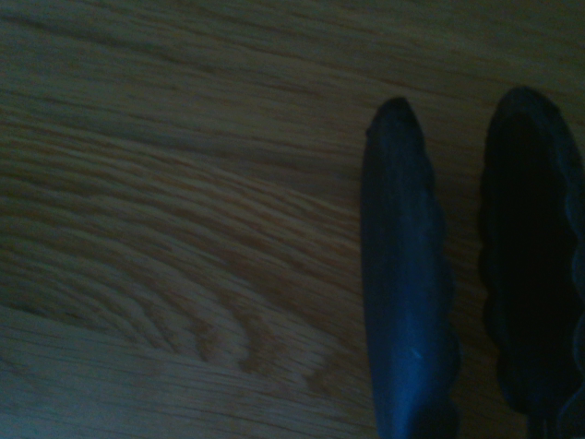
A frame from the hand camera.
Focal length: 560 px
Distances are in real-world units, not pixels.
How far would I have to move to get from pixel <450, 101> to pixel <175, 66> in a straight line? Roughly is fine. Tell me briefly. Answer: Roughly 78 mm.
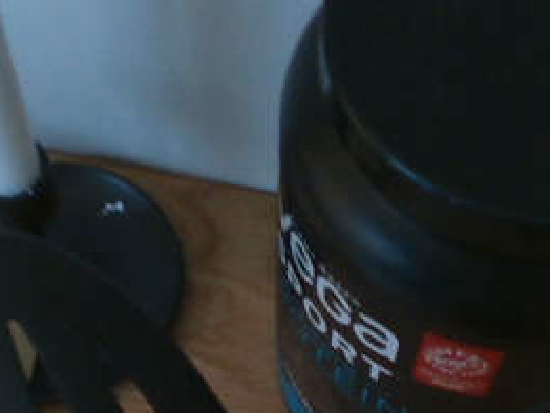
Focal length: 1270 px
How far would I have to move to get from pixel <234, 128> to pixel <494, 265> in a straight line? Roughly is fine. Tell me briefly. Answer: Roughly 222 mm.
